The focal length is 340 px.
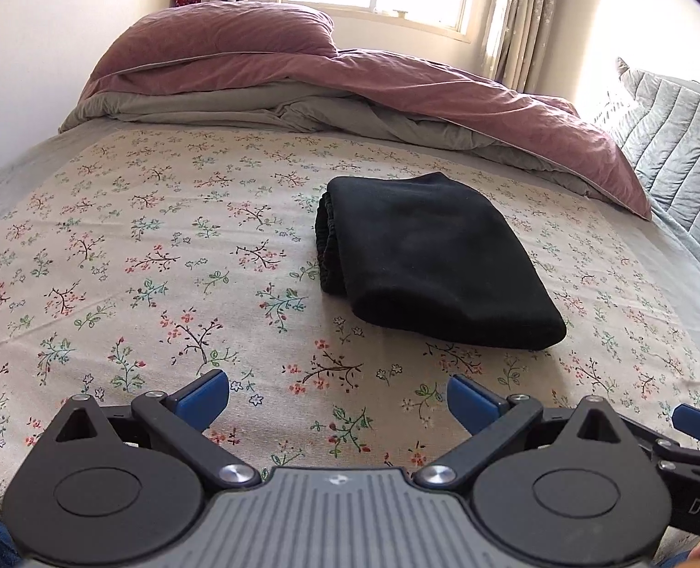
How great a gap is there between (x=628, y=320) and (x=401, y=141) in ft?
1.902

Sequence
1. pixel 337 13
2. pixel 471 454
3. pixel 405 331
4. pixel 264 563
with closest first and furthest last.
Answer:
pixel 264 563 < pixel 471 454 < pixel 405 331 < pixel 337 13

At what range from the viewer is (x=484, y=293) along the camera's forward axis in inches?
10.79

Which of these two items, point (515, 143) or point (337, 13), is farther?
point (337, 13)

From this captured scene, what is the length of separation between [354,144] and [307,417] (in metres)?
0.582

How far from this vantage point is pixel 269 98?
66.8cm

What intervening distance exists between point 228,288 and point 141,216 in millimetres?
191

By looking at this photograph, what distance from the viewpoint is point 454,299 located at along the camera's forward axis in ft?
0.826

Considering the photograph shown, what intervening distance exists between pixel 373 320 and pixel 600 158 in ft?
3.063

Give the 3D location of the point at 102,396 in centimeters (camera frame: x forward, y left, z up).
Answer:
(19.0, 18.0, -8.1)

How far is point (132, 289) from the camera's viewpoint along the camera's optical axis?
10.75 inches

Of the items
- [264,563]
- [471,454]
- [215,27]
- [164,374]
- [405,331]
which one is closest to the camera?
[264,563]

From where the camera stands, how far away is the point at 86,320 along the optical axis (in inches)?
9.28

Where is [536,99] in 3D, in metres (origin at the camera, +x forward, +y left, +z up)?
(1.063, -0.748, 0.744)

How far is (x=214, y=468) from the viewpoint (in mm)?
59

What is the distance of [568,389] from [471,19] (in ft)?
8.706

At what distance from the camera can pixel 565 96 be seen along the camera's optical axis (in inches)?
67.78

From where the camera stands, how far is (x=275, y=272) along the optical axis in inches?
12.65

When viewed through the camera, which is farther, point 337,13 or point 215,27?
point 337,13

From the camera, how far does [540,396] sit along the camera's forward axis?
0.252 meters

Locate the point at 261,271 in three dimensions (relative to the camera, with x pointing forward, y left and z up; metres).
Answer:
(0.320, 0.084, 0.013)

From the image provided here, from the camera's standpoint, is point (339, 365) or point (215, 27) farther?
point (215, 27)

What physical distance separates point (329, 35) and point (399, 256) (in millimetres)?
772
